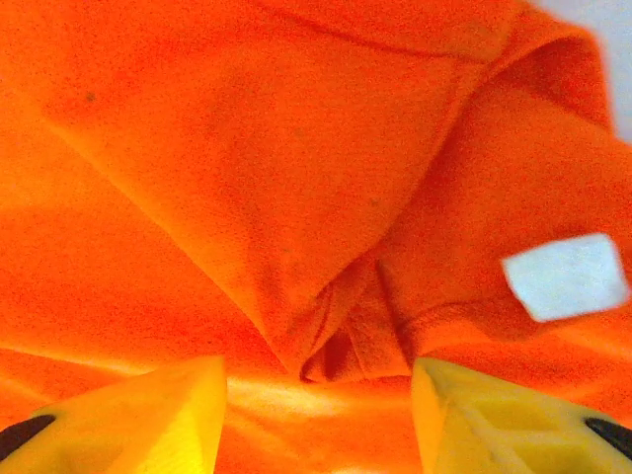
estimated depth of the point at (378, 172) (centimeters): 10
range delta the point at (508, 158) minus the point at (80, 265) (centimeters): -3
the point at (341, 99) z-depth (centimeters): 10
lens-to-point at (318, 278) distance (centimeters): 11
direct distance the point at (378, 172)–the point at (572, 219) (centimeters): 5
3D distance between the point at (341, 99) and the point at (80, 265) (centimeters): 10
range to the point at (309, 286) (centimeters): 11
